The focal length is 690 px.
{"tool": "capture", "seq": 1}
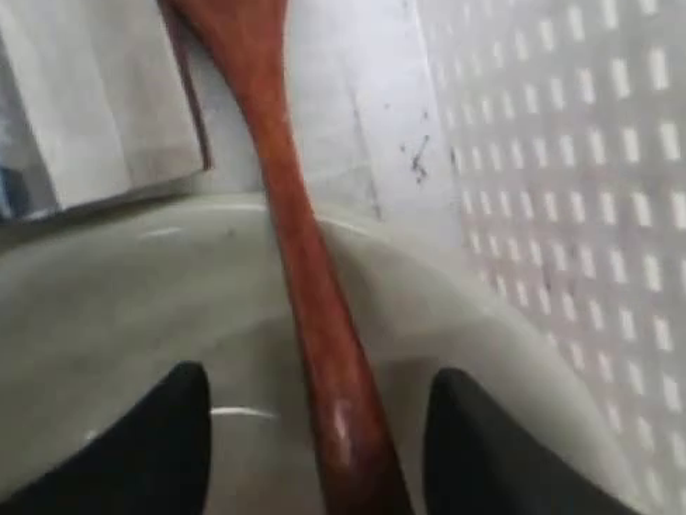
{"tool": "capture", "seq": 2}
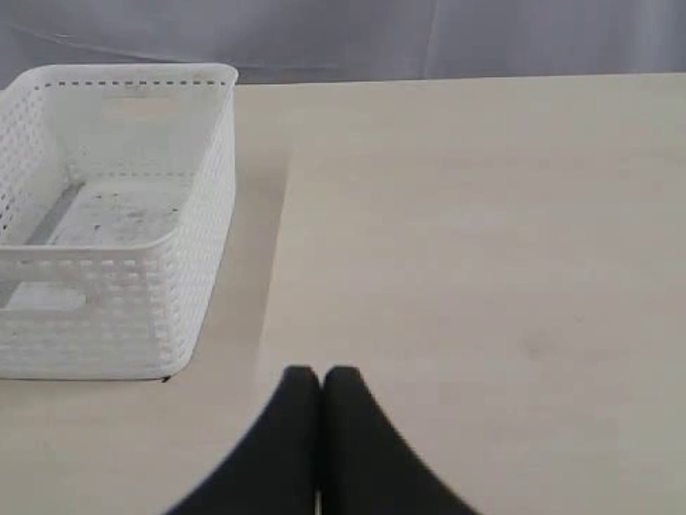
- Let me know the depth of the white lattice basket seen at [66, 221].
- 18.7 inches
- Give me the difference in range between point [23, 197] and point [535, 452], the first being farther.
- 5.1 inches
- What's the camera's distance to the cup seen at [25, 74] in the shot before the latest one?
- 3.6 inches
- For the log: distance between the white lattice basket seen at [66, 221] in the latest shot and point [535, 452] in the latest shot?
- 13.2 inches
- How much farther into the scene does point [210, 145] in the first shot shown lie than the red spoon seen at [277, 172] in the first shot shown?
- 0.9 inches
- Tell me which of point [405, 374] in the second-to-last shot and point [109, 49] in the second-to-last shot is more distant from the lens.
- point [405, 374] in the second-to-last shot
